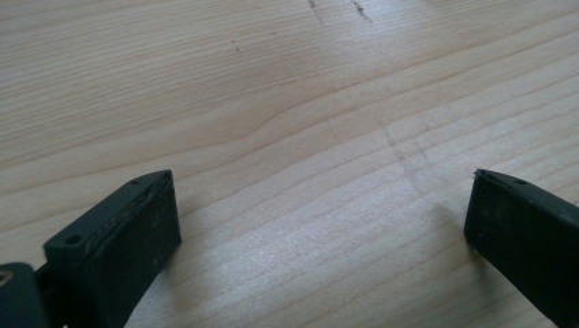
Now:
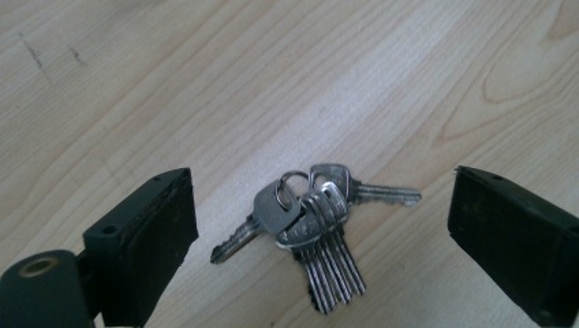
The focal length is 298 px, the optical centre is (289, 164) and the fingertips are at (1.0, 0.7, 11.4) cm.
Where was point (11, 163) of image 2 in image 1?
[247, 85]
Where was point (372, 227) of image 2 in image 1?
out of view
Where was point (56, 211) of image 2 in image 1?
[296, 162]
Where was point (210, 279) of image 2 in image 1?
out of view
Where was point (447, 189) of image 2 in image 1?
out of view
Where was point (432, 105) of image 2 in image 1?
out of view
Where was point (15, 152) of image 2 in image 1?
[256, 75]
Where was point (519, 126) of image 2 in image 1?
out of view
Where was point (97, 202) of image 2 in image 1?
[363, 172]
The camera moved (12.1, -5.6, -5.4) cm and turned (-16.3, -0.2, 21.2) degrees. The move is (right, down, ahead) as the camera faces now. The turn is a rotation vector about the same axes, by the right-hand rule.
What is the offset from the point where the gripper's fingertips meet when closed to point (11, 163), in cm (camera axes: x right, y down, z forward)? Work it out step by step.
Match in image 1: (247, 85)
Lens distortion: small
Without the rotation = (247, 85) rotated by (16.3, 0.2, -21.2) degrees = (198, 10)
Shift in x = 198 - 11 = 187 px
Pixels from centre = 198 - 289 = -91 px
Depth = (focal length × move right - pixels from centre × move ahead) / shift = (298 × 12.1 - (-91) × (-5.4)) / 187 = (3605.8 - 491.4) / 187 = 3114.4 / 187 = 16.7 cm
Right of the camera ≈ -15.8 cm
Down from the camera ≈ -0.1 cm
Offset = (right, down, depth) - fingertips = (-15.8, -0.1, 16.7) - (1.0, 0.7, 11.4) = (-16.8, -0.8, 5.3) cm
Between the fingers? no
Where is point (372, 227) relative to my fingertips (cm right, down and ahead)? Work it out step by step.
Match in image 1: out of view, so can't triangulate
Depth ≈ 13.6 cm
Right of the camera = (x - centre x) × depth / focal length = (372 - 289) × 13.6 / 298 = 3.8 cm
Down from the camera = (y - centre y) × depth / focal length = (227 - 164) × 13.6 / 298 = 2.9 cm
Offset = (right, down, depth) - fingertips = (3.8, 2.9, 13.6) - (1.0, 0.7, 11.4) = (2.8, 2.2, 2.2) cm
Between the fingers? no
